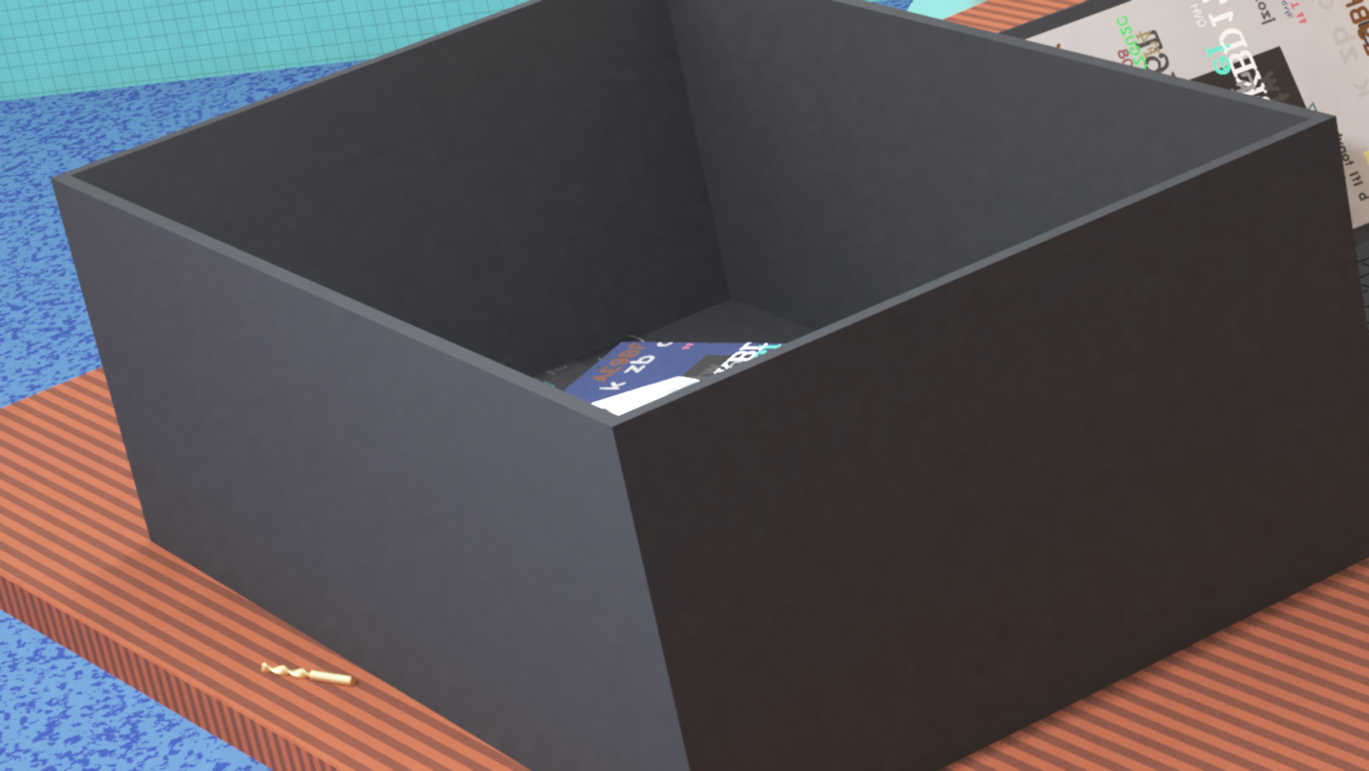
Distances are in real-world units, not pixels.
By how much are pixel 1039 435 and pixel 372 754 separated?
1.236 ft

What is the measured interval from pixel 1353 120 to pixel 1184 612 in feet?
1.662

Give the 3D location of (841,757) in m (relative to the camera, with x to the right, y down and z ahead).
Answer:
(0.070, 0.165, 1.772)

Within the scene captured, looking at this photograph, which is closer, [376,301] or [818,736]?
[818,736]

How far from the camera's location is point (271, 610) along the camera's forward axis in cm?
211.4

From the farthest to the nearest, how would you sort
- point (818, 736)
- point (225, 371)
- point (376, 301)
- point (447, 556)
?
1. point (376, 301)
2. point (225, 371)
3. point (447, 556)
4. point (818, 736)

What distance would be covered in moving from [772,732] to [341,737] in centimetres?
29.7

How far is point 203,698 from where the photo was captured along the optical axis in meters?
2.050

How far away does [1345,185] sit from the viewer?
1.855 meters

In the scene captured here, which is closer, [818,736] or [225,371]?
[818,736]

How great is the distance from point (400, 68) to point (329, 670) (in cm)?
39.2

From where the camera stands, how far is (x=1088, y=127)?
2.006 m

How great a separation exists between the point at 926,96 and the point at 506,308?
324 mm

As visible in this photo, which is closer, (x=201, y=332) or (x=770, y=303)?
(x=201, y=332)

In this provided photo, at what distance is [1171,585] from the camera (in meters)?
1.852

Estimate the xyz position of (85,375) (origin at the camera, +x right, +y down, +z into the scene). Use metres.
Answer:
(-0.379, -0.006, 2.521)

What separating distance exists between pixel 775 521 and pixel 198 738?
185.2cm

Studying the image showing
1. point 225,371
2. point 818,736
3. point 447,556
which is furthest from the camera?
point 225,371

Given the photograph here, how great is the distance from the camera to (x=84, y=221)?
214.2cm

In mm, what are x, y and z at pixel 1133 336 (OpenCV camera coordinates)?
(204, -22, 1808)

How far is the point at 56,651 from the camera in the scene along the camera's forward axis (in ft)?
12.266

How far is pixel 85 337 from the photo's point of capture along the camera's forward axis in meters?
4.548

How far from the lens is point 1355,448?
1895 mm
